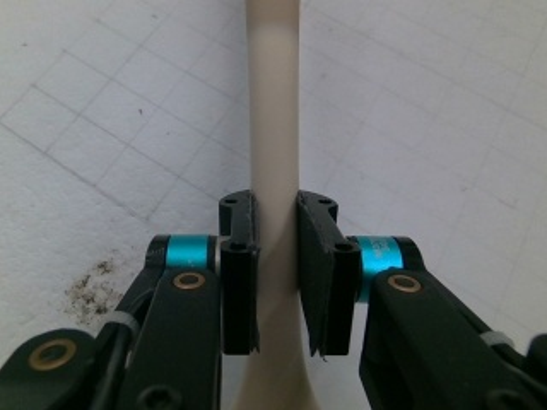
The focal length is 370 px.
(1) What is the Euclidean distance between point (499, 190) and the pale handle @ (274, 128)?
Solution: 9.7 centimetres
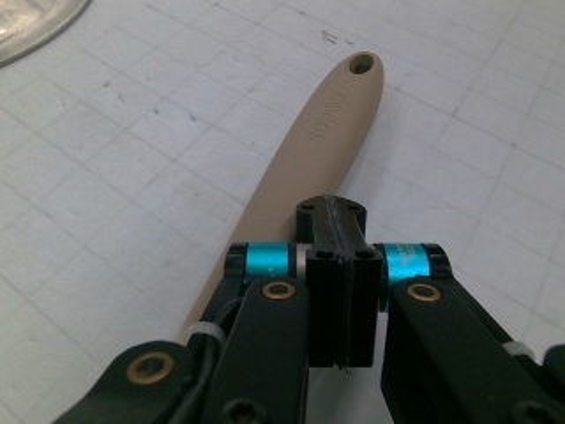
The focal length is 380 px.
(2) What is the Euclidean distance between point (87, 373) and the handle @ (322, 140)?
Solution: 8.5 centimetres
